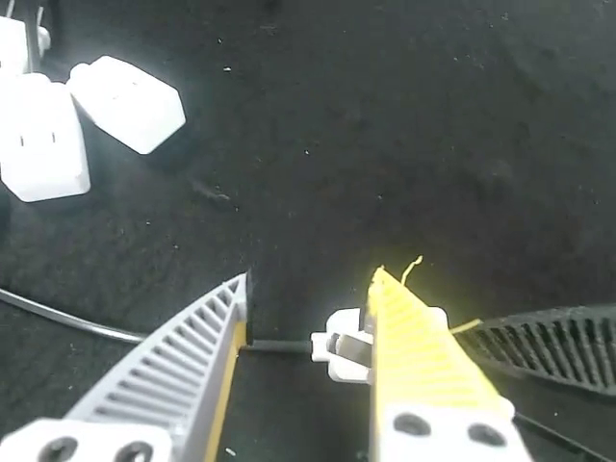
Work out how much farther the surface at [72, 29] lies from the camera than the surface at [533, 308] does. [centimetres]
3.3 cm
What is the distance between the camera and the surface at [446, 449]? [centimetres]
6.6 cm
Report the depth value at the surface at [287, 39]. [centimetres]
27.2 cm
What's the camera depth reading for the surface at [389, 123]? [centimetres]
25.5 cm
From where the camera stands, is the surface at [534, 168] or the surface at [31, 377] closer?
The surface at [31, 377]
How far is the surface at [389, 123] away from the surface at [287, 39]? [centimetres]
8.3 cm
